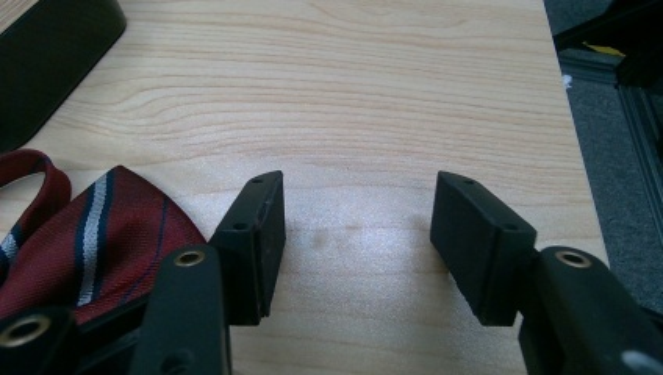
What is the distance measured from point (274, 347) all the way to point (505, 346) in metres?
0.07

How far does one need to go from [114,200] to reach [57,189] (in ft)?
0.07

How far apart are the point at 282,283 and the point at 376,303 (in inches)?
1.13

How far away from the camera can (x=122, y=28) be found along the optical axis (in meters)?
0.16

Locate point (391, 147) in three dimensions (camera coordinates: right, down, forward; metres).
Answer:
(0.023, -0.015, 0.127)

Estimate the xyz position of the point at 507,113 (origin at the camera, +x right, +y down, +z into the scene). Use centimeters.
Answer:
(7.1, -3.0, 13.6)

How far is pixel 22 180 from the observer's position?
0.12 meters

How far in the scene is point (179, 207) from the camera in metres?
0.12

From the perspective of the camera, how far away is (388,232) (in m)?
0.11

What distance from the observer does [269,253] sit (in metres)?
0.08

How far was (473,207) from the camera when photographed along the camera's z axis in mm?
75

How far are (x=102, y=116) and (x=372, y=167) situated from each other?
109 millimetres

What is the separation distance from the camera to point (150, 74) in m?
0.14

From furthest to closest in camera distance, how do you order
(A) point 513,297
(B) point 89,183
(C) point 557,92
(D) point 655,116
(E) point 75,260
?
(D) point 655,116
(C) point 557,92
(B) point 89,183
(E) point 75,260
(A) point 513,297

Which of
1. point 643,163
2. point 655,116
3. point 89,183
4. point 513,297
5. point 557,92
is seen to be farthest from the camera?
point 655,116

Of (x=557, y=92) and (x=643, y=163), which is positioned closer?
(x=557, y=92)

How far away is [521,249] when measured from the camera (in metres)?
0.07

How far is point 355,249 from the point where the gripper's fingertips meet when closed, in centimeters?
1.4

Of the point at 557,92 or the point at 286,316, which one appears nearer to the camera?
the point at 286,316

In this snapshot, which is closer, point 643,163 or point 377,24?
point 377,24

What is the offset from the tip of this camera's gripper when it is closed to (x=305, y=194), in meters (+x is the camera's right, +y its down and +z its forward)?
(-0.017, -0.004, 0.005)

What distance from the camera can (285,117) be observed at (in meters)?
0.13

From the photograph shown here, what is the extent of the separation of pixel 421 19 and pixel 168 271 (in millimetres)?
160

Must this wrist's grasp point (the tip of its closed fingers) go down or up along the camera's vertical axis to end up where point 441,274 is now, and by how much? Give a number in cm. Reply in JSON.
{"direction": "down", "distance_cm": 2.0}

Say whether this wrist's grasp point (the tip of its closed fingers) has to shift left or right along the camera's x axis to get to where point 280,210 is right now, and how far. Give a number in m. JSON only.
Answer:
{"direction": "left", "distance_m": 0.022}

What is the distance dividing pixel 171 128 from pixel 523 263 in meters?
0.12

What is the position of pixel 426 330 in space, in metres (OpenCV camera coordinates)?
(0.027, 0.041, 0.097)
